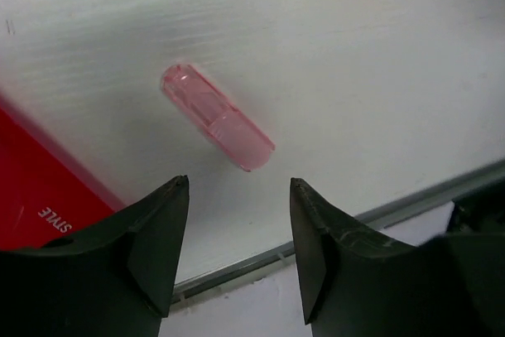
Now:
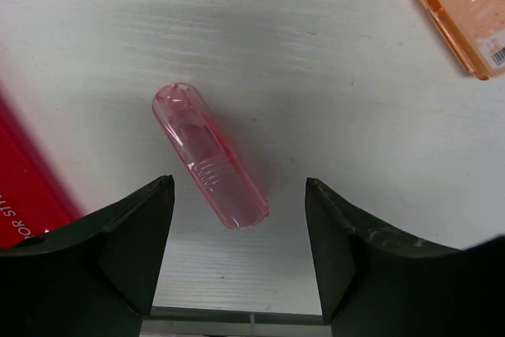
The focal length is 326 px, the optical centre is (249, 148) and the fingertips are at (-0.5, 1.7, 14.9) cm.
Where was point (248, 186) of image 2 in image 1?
[254, 130]
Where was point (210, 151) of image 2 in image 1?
[219, 110]
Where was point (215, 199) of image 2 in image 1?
[231, 149]
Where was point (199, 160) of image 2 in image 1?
[211, 119]
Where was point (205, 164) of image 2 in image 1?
[217, 122]
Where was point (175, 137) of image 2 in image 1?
[187, 106]
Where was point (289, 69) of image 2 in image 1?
[257, 28]
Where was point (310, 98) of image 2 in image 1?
[278, 45]
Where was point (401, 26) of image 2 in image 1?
out of view
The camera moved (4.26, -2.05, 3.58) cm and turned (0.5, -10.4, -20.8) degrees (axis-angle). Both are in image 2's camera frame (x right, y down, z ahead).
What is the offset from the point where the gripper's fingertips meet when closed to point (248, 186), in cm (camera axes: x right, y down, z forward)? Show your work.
In image 1: (254, 130)
Lens distortion: small
With the camera's turn undone = (254, 130) rotated by (-0.5, 10.4, 20.8) degrees = (318, 146)
Parallax in x = 318 - 248 = 70 px
Pixels from centre = 318 - 249 = 69 px
Depth = (focal length * move right - pixels from centre * move ahead) / parallax = (326 * 4.26 - 69 * 3.58) / 70 = (1388.76 - 247.02) / 70 = 1141.74 / 70 = 16.3 cm
Right of the camera = (x - centre x) * depth / focal length = (248 - 249) * 16.3 / 326 = -0.1 cm
Down from the camera = (y - centre y) * depth / focal length = (186 - 148) * 16.3 / 326 = 1.9 cm
From the fingertips = (right, down, depth) - fingertips = (-0.1, 1.9, 16.3) - (-0.5, 1.7, 14.9) = (0.4, 0.2, 1.4) cm
If I closed now, would that point be between the fingertips? maybe
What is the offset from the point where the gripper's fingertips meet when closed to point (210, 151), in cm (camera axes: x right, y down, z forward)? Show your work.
In image 1: (219, 110)
Lens distortion: small
With the camera's turn undone = (219, 110) rotated by (-0.5, 10.4, 20.8) degrees = (292, 115)
Parallax in x = 292 - 210 = 82 px
Pixels from centre = 292 - 249 = 43 px
Depth = (focal length * move right - pixels from centre * move ahead) / parallax = (326 * 4.26 - 43 * 3.58) / 82 = (1388.76 - 153.94) / 82 = 1234.82 / 82 = 15.1 cm
Right of the camera = (x - centre x) * depth / focal length = (210 - 249) * 15.1 / 326 = -1.8 cm
Down from the camera = (y - centre y) * depth / focal length = (151 - 148) * 15.1 / 326 = 0.1 cm
From the fingertips = (right, down, depth) - fingertips = (-1.8, 0.1, 15.1) - (-0.5, 1.7, 14.9) = (-1.3, -1.6, 0.2) cm
If I closed now, would that point be between the fingertips? maybe
